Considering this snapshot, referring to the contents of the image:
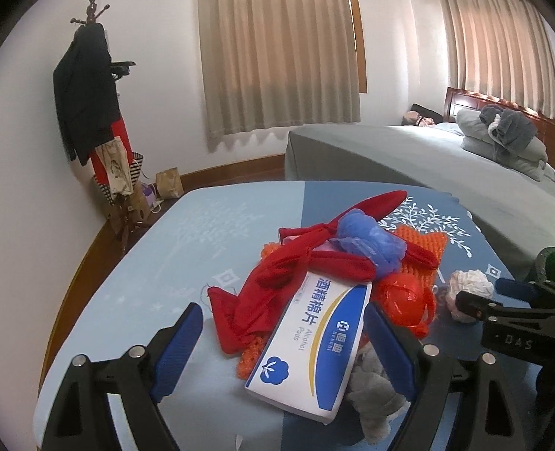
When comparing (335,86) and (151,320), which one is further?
(335,86)

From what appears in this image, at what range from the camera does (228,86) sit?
5.308ft

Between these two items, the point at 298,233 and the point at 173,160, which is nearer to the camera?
the point at 298,233

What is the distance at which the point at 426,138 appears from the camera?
1.28m

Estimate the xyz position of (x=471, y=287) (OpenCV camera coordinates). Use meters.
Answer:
(0.177, 0.053, 0.147)

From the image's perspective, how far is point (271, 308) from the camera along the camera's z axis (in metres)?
0.17

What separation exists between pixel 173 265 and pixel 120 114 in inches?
39.76

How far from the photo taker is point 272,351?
124mm

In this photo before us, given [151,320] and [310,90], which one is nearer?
[151,320]

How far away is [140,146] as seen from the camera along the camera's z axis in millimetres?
1677

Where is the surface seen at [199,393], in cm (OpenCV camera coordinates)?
(-6.2, 12.8, 13.3)

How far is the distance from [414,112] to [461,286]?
295.5 centimetres

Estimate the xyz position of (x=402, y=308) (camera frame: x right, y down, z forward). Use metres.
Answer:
(0.086, 0.056, 0.133)

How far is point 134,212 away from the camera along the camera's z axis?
137.3 centimetres

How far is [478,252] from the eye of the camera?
0.757 ft

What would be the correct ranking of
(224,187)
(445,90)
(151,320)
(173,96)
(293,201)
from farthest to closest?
(445,90)
(173,96)
(224,187)
(293,201)
(151,320)

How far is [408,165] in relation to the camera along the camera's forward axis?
739 millimetres

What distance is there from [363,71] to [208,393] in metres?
2.77

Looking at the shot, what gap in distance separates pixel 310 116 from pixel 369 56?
1124 mm

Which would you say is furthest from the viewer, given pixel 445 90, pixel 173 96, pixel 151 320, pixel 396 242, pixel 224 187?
pixel 445 90

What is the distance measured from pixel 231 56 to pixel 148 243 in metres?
1.88

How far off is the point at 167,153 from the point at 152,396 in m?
2.12

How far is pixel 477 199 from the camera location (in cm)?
48.0
